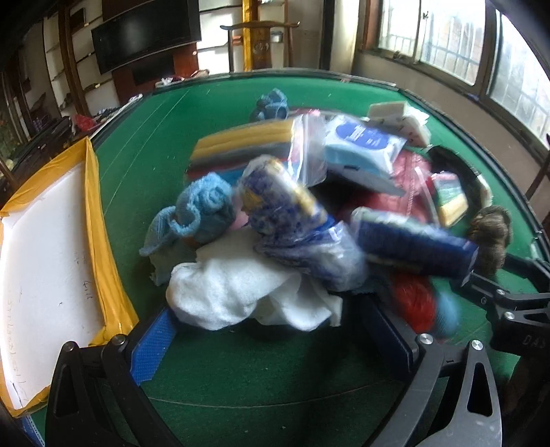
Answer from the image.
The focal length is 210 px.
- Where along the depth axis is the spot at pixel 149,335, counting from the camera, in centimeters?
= 7.3
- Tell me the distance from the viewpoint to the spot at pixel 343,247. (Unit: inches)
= 3.7
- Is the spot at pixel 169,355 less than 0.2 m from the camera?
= Yes
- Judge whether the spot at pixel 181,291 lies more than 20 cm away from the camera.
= No
